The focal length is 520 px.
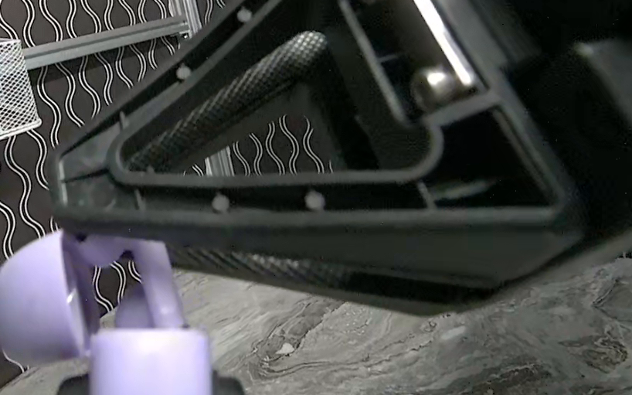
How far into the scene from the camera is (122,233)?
0.088m

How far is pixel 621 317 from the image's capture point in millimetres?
654

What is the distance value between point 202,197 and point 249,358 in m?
0.592

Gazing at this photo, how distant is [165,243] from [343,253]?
0.033 meters

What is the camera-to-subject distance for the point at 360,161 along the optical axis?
0.395 feet

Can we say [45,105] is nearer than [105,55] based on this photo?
Yes

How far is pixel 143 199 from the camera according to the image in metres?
0.088

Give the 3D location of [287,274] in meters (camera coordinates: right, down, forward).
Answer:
(-0.006, 0.013, 0.099)

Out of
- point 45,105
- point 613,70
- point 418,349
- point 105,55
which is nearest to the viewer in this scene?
point 613,70

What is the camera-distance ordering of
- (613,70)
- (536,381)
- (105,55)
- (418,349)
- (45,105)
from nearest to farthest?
1. (613,70)
2. (536,381)
3. (418,349)
4. (45,105)
5. (105,55)

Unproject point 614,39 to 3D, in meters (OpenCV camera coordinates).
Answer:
(0.036, -0.020, 0.078)

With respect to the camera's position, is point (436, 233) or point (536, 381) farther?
point (536, 381)

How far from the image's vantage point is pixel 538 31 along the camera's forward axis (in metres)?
0.086

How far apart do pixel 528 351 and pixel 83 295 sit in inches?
22.96

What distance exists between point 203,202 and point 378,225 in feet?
0.092

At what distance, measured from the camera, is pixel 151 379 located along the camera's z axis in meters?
0.079

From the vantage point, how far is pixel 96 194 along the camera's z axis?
0.088m

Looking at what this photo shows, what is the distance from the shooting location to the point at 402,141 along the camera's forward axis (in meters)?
0.091

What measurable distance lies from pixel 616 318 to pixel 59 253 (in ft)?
2.159

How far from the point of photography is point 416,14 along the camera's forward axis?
0.294 ft

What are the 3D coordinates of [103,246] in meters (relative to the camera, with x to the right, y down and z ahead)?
(-0.040, 0.009, 0.093)

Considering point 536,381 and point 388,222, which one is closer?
point 388,222

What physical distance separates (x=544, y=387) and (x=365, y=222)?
0.538m
